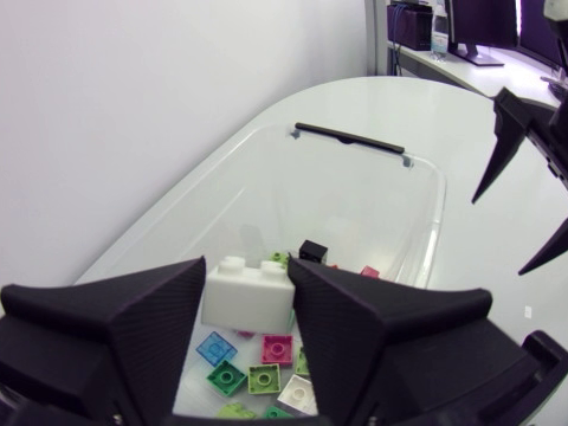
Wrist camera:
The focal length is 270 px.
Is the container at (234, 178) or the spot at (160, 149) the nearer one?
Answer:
the container at (234, 178)
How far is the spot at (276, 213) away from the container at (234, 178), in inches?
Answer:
3.5 inches
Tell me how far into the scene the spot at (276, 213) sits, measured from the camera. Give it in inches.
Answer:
12.5 inches
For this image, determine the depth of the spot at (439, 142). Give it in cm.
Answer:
50.7 centimeters
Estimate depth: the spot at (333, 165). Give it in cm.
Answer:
25.1 centimeters
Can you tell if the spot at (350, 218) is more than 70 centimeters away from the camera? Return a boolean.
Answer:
false
